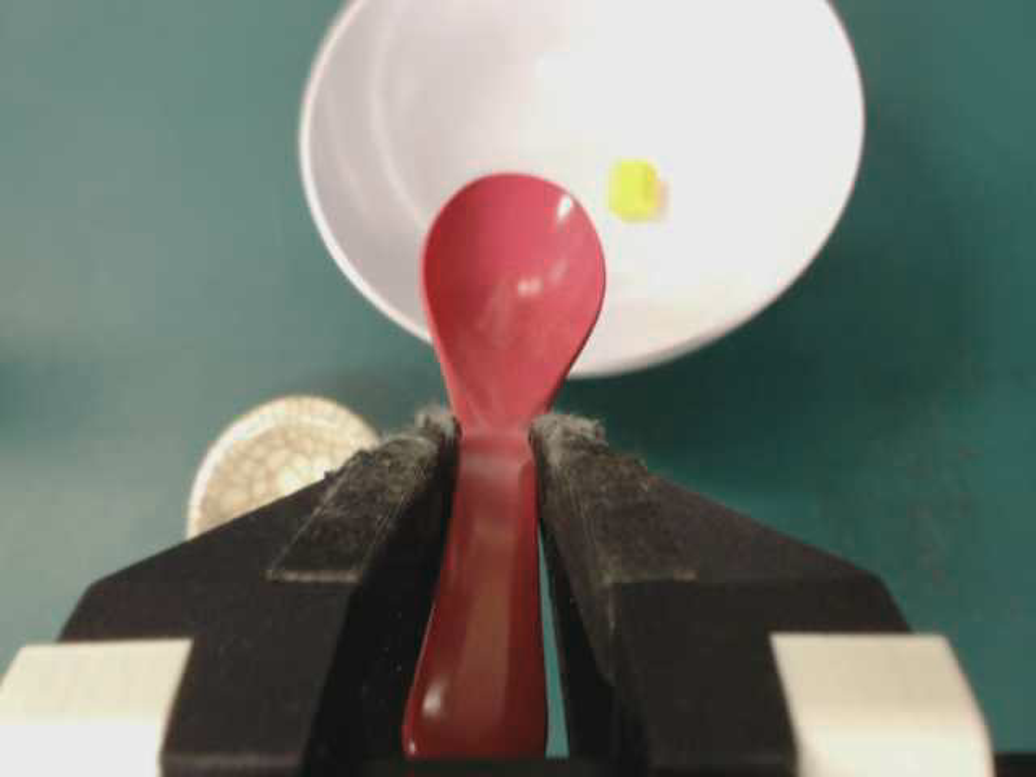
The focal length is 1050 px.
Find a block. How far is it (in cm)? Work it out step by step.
Location: (635, 190)
Edge pixels: (635, 159), (635, 222)
Apparent span = 222 − 159 = 63 px
Real span ≈ 2.0 cm
Distance = focal length × real span / apparent span = 1050 × 2.0 / 63 = 33.3 cm
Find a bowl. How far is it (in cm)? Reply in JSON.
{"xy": [729, 97], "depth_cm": 33.7}
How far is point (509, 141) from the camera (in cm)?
35.6
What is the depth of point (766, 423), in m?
0.34
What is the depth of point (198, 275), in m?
0.37
